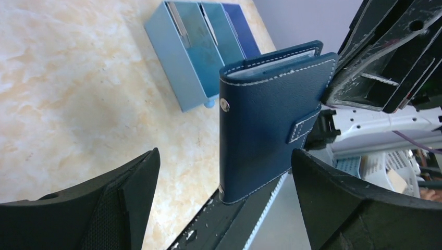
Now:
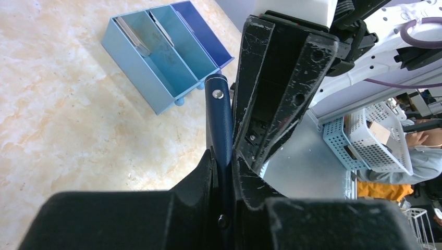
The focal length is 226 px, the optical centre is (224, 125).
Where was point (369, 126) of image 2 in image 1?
[387, 173]
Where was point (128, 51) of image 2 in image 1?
[171, 39]
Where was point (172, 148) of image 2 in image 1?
[190, 151]
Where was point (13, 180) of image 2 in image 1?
[21, 148]
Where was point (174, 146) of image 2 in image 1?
[193, 149]
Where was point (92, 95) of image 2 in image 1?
[123, 76]
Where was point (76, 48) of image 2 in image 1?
[119, 24]
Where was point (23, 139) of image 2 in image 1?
[43, 105]
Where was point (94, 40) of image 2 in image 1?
[137, 21]
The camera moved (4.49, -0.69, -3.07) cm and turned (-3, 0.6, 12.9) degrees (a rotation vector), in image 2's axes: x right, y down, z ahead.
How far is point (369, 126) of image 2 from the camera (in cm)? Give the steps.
In image 1: (387, 173)
Lens distortion: small
With the camera's turn undone = (387, 173) rotated by (3, -0.6, -12.9) degrees = (388, 124)
Disparity in x = 388 - 369 = 19 px
Pixels from centre = 388 - 224 = 164 px
Depth = (focal length * move right - pixels from centre * move ahead) / disparity = (226 * 4.49 - 164 * (-3.07)) / 19 = (1014.74 - (-503.48)) / 19 = 1518.22 / 19 = 79.9 cm
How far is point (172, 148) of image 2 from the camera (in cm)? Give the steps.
In image 1: (190, 151)
Lens distortion: small
With the camera's turn undone = (190, 151) rotated by (3, -0.6, -12.9) degrees = (193, 146)
Disparity in x = 193 - 172 = 21 px
Pixels from centre = 193 - 224 = -31 px
Depth = (focal length * move right - pixels from centre * move ahead) / disparity = (226 * 4.49 - (-31) * (-3.07)) / 21 = (1014.74 - 95.17) / 21 = 919.57 / 21 = 43.8 cm
